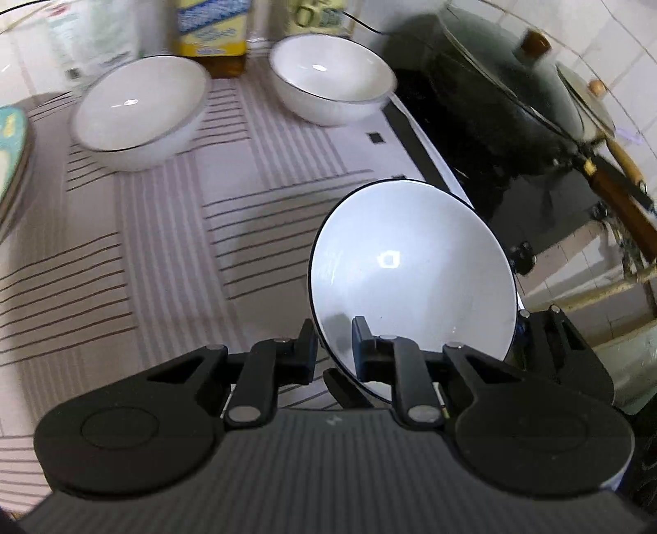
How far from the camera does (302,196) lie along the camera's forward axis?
10.21 inches

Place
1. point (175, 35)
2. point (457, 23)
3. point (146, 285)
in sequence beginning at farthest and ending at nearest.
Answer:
point (457, 23)
point (175, 35)
point (146, 285)

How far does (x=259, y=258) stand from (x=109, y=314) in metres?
0.128

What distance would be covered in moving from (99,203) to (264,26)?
284 mm

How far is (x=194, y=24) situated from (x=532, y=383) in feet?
1.108

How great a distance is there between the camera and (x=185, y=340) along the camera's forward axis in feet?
0.632

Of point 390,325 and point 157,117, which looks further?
point 157,117

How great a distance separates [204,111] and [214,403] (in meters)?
0.209

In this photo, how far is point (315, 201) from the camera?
0.854 feet

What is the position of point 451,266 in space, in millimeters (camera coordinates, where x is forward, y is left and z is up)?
(173, -71, -8)

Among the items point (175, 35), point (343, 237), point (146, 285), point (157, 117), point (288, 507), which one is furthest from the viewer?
point (175, 35)

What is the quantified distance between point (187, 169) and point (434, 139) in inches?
11.35

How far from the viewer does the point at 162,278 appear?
203mm

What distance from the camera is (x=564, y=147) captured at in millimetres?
261

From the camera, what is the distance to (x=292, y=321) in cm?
22.0

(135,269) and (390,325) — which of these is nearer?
(390,325)

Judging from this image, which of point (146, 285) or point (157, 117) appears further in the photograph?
point (157, 117)

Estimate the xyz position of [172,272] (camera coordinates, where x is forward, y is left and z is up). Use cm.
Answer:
(20.7, 11.9, -1.5)

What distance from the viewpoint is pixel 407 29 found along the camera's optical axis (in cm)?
37.7

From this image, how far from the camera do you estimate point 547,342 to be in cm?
16.6

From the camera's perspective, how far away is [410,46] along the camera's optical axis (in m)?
0.414

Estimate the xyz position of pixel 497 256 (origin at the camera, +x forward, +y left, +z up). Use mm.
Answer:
(163, -98, -2)

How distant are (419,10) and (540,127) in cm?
26.6
